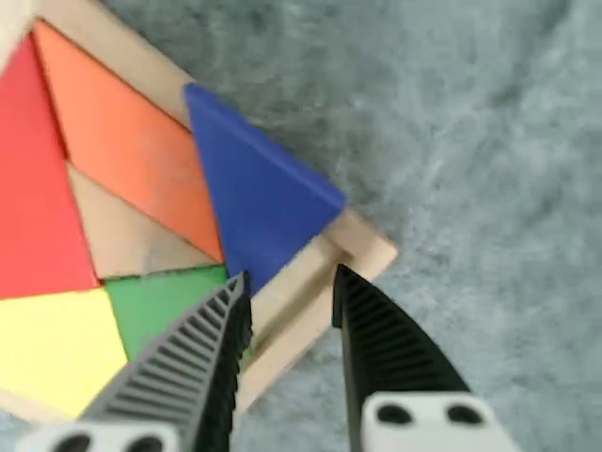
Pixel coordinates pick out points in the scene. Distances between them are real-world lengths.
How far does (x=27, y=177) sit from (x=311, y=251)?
0.262 feet

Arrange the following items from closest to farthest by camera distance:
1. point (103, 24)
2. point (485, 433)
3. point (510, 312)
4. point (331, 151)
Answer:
1. point (485, 433)
2. point (103, 24)
3. point (331, 151)
4. point (510, 312)

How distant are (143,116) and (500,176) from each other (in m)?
0.102

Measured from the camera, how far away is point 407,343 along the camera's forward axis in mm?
95

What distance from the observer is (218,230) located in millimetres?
119

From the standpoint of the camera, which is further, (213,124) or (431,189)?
(431,189)

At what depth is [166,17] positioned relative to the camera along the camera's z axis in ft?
0.354

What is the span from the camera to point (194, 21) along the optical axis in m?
0.109

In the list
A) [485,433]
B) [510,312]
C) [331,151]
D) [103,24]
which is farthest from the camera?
[510,312]

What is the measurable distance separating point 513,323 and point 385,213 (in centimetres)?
6.1

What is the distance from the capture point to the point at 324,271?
0.436 ft

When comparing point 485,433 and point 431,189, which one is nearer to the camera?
point 485,433

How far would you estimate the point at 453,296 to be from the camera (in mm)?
142

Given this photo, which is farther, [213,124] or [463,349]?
[463,349]

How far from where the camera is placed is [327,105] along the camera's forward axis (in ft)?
0.388

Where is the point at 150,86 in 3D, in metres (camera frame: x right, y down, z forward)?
(-0.036, -0.034, 0.105)

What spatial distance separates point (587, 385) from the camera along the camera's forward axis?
156mm

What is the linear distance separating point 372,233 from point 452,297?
41mm

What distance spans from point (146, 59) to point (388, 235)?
83 millimetres

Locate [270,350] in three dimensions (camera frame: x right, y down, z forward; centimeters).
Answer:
(-0.9, 4.0, 13.7)

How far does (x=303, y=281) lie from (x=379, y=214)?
3.2 cm

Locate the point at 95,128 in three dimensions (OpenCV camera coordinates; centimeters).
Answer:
(-5.1, -2.4, 10.8)

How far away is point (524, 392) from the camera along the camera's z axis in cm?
15.7
